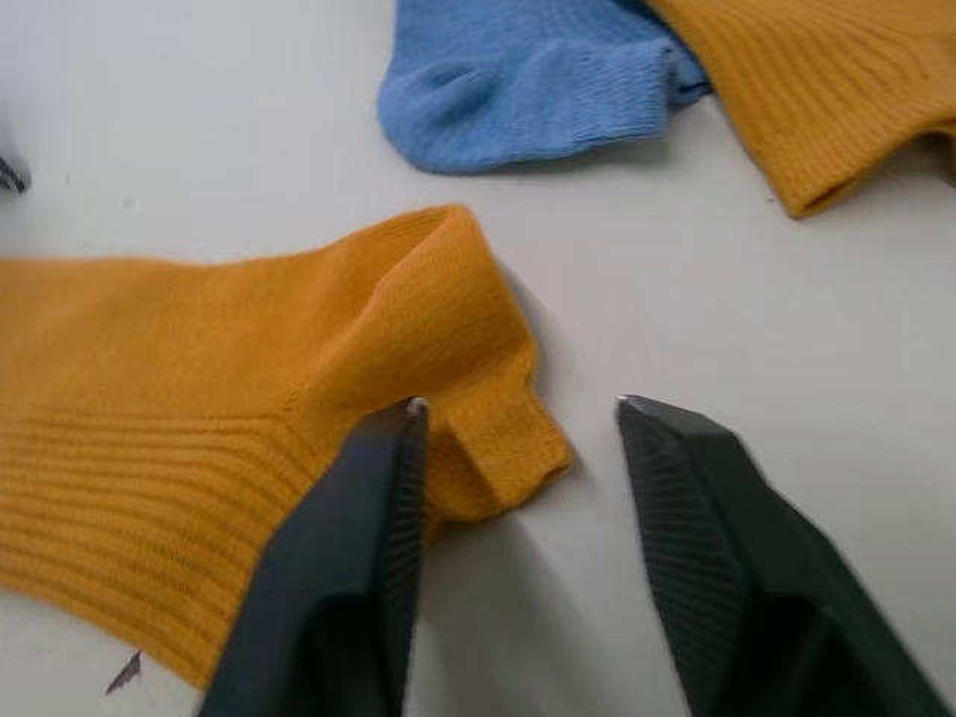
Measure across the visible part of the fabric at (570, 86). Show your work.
Real size: about 8.3 cm
Opposite edges: (381, 86), (707, 86)
Apparent size = 707 - 381 = 326 px
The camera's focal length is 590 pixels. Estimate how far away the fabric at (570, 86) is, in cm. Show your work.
Depth = focal length * real size / apparent size = 590 * 8.3 / 326 = 15.0 cm
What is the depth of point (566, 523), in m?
0.096
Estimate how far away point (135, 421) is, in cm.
11.6
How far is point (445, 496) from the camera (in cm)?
9.8
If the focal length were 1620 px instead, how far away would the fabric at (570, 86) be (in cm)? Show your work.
Depth = focal length * real size / apparent size = 1620 * 8.3 / 326 = 41.2 cm
